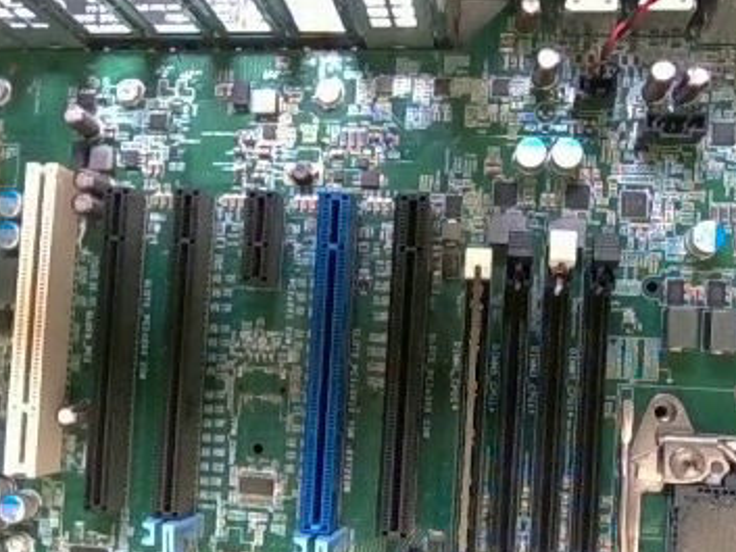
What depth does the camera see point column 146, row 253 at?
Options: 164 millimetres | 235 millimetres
235 millimetres
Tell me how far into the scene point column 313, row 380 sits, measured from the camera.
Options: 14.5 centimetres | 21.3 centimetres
21.3 centimetres
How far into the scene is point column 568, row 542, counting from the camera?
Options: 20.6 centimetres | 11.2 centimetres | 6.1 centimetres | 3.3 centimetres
20.6 centimetres
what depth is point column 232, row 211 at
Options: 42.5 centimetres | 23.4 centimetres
23.4 centimetres
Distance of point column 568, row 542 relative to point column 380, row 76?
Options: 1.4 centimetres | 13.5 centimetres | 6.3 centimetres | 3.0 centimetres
13.5 centimetres
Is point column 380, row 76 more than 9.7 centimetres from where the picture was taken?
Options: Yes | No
Yes
